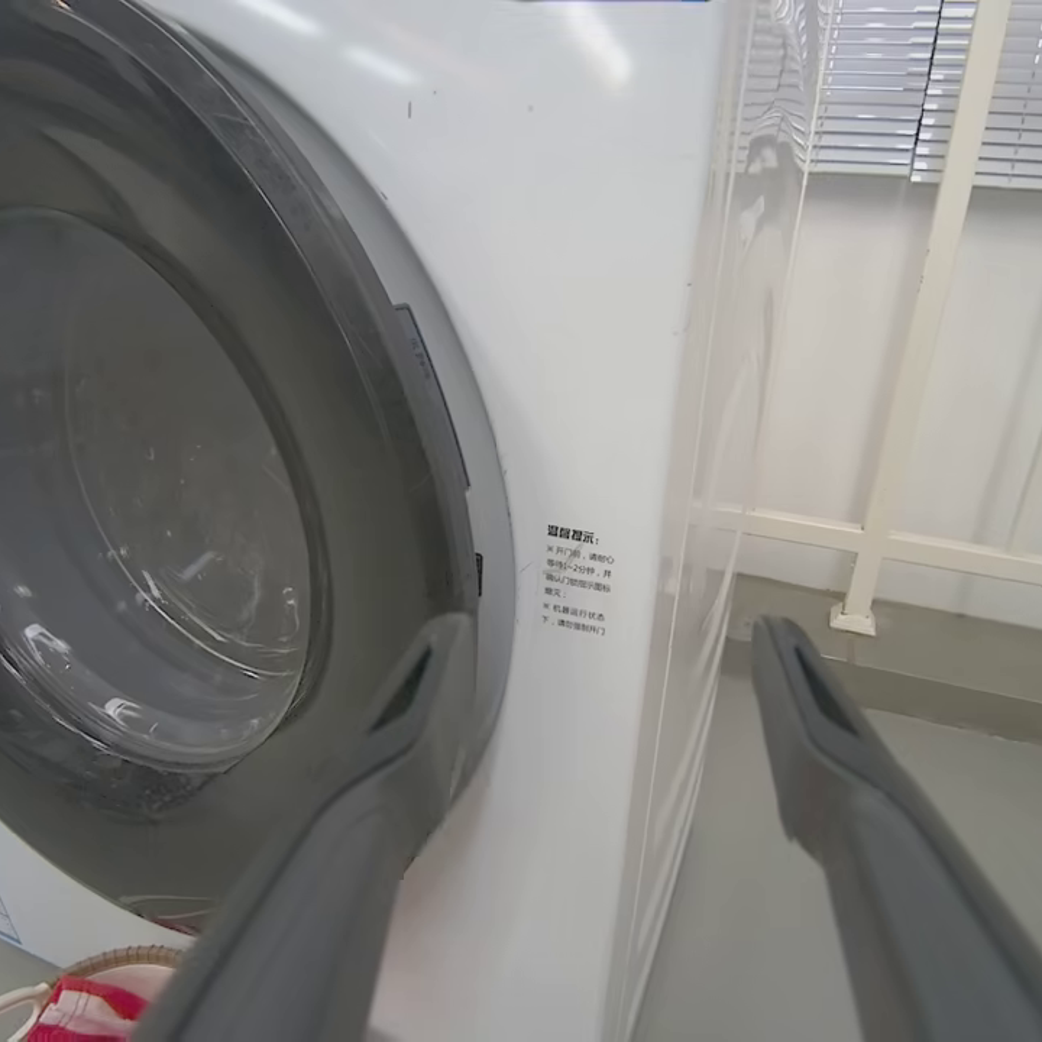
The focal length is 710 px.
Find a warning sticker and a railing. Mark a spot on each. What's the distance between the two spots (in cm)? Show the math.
Warning sticker: pixel (578, 579), depth ≈ 29.9 cm
Railing: pixel (918, 348), depth ≈ 95.0 cm
Offset in the image plane ≈ 52.0 cm
Depth offset = 95.0 − 29.9 = 65.1 cm
Distance = √(offset in the image plane² + depth offset²) = √(52.0² + 65.1²) = 83.3 cm
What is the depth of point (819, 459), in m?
1.11
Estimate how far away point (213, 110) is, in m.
0.23
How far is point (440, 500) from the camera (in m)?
0.26
